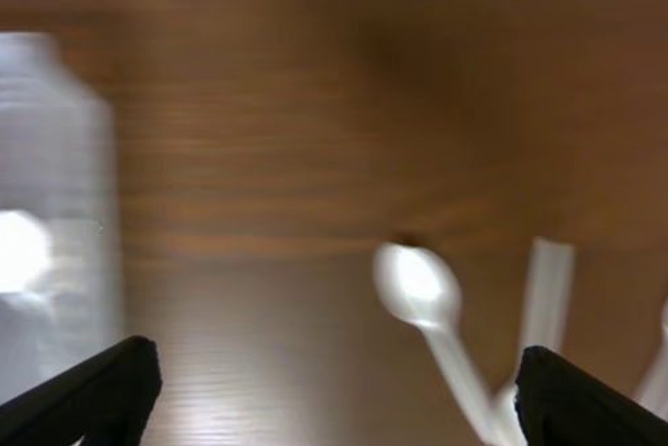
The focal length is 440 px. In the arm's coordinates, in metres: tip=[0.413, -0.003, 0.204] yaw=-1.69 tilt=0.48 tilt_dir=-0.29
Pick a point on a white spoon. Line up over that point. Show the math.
White spoon: at (414, 279)
Going straight down, the gripper lands at: (308, 280)
Error right in the picture: about 0.076 m
Error up in the picture: about 0.001 m
Picture right, in the arm's axes = (cos(yaw), sin(yaw)) = (cos(-1.69), sin(-1.69)) = (-0.119, -0.993)
Picture up, in the arm's axes = (-sin(yaw), cos(yaw)) = (0.993, -0.119)
Move = error right * picture right + error up * picture up = 0.076 * (-0.119, -0.993) + 0.001 * (0.993, -0.119) = (-0.008, -0.076) m
Goal = tip + move = (0.413, -0.003) + (-0.008, -0.076) = (0.405, -0.079) m
Distance to move = sqrt((-0.008)^2 + (-0.076)^2) = 0.076 m
Lined up to begin with (within 0.02 m)? 0.076 >= 0.02, so no
